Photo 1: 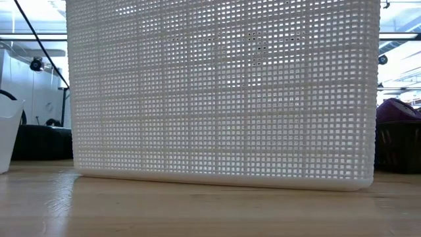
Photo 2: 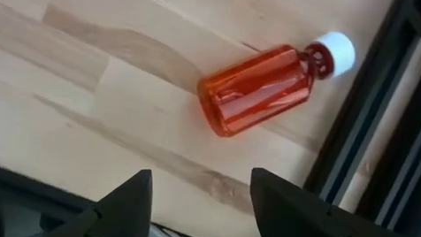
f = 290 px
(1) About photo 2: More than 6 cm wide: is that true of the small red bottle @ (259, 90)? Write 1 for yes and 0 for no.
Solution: 0
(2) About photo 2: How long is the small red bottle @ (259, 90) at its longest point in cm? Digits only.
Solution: 11.2
